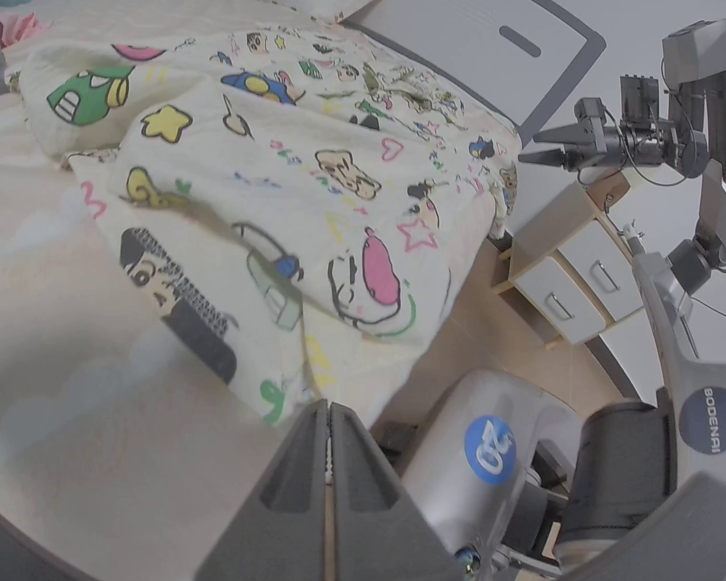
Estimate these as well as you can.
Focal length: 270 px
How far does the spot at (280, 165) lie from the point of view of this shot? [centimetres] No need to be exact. 12cm.
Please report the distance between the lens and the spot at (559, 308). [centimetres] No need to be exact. I'd estimate 82cm.
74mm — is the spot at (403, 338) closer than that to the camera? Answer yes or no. no
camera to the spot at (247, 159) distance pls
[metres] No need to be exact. 0.11m.
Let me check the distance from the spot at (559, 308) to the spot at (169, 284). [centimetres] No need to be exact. About 105cm apart.
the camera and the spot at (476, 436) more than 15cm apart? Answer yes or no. yes
